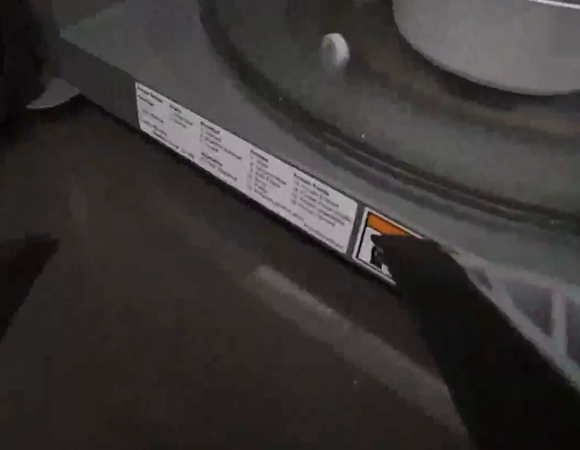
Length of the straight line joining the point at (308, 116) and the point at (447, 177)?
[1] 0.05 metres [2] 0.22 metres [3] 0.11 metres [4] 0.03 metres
[1] 0.05 metres

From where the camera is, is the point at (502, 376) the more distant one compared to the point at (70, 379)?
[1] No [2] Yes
[1] No

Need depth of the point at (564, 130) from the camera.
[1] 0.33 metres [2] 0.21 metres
[2] 0.21 metres

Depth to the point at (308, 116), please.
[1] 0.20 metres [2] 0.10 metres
[1] 0.20 metres

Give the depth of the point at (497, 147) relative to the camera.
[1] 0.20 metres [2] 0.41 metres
[1] 0.20 metres

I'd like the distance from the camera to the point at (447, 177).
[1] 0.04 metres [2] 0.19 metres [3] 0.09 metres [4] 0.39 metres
[2] 0.19 metres

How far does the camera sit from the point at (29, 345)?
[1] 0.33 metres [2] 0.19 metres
[2] 0.19 metres

